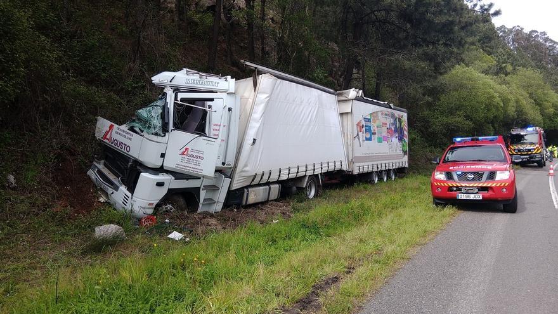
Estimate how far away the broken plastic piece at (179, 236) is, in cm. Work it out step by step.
Edges: (169, 234), (189, 240)
Actual span: about 35.5 cm
Apparent span = sqrt((189 - 169)^2 + (240 - 234)^2) = 21 px
Focal length: about 370 px
Distance from the camera = focal length * actual span / apparent span = 370 * 35.5 / 21 = 625.5 cm
